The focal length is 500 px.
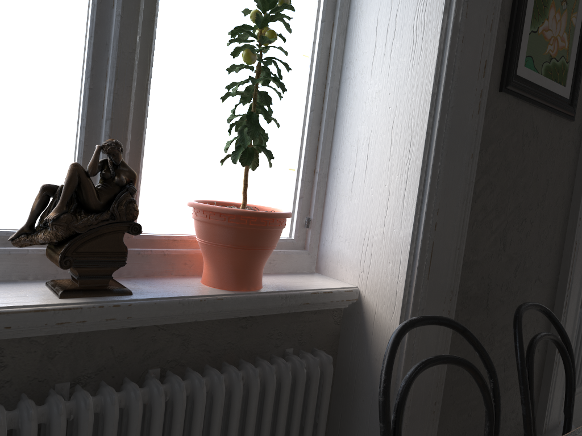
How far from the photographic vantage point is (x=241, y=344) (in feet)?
4.30

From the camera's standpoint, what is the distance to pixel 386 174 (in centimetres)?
143

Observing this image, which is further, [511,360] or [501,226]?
[511,360]

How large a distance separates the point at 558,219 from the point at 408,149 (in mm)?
887

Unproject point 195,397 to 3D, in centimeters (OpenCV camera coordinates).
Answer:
(-26, 40, 113)

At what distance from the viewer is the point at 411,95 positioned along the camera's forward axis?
1.38 m

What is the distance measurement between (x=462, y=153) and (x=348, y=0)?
0.61 metres

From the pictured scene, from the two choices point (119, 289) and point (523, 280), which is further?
point (523, 280)

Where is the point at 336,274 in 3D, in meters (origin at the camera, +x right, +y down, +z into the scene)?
(0.07, 0.18, 1.57)

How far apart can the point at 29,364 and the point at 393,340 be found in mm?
738

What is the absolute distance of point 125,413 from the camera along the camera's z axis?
3.46 feet

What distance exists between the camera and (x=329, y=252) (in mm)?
1594

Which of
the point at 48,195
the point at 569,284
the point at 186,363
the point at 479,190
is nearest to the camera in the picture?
the point at 48,195

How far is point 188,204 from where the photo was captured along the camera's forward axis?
48.6 inches

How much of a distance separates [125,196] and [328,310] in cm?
70

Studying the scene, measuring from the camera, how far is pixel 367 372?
1.45m

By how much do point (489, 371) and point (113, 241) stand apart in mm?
936

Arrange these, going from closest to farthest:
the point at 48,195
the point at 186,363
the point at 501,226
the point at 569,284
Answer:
the point at 48,195
the point at 186,363
the point at 501,226
the point at 569,284

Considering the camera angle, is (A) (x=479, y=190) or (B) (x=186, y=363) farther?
(A) (x=479, y=190)

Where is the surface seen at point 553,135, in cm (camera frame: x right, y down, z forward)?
(86, -29, 179)

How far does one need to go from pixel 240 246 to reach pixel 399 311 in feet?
1.57

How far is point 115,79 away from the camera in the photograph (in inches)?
45.8

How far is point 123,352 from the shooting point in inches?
43.6
